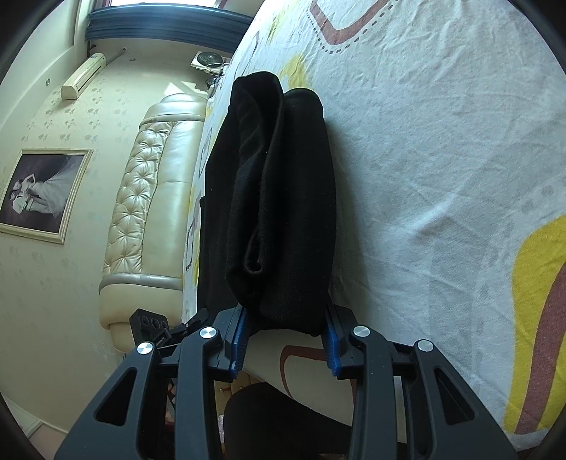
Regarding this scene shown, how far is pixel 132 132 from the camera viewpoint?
4.832 ft

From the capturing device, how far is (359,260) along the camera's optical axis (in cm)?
10.9

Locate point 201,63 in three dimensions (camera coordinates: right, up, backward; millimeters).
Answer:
(-972, 2041, -1794)

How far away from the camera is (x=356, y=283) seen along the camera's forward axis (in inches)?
4.28

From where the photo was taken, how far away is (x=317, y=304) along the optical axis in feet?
0.294

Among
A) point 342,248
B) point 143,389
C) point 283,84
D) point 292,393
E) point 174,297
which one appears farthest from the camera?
point 174,297

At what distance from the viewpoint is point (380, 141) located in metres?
0.101

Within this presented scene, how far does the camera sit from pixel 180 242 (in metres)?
1.154

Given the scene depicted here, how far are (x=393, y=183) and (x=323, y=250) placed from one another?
4.8cm

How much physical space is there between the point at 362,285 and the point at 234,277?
6.4cm

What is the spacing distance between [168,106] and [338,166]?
1940 mm

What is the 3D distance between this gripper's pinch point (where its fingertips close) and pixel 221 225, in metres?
0.083

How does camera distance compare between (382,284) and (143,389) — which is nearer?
(143,389)

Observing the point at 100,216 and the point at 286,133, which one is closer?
the point at 286,133

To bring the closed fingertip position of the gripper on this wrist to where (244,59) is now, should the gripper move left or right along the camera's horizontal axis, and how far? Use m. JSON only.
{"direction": "left", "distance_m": 0.141}

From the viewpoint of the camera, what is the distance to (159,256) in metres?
1.086

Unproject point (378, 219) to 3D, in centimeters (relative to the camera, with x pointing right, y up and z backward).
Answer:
(4.7, 0.9, -10.1)

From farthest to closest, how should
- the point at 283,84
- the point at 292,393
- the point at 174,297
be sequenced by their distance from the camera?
the point at 174,297 > the point at 283,84 > the point at 292,393

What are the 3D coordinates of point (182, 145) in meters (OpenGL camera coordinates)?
(-0.739, 0.659, -1.338)

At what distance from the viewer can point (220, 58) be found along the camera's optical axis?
1.881m

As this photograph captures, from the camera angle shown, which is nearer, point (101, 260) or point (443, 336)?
point (443, 336)

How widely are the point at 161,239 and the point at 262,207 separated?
4.081ft

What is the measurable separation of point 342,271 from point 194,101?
1.983 m

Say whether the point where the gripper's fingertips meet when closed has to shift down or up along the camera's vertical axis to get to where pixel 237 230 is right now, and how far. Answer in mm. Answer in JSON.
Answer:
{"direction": "up", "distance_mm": 40}

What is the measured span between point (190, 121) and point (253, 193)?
174.1 centimetres

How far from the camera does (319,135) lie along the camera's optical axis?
4.25 inches

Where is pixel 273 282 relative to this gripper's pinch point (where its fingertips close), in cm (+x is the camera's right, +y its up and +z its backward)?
(-0.6, 1.6, 3.2)
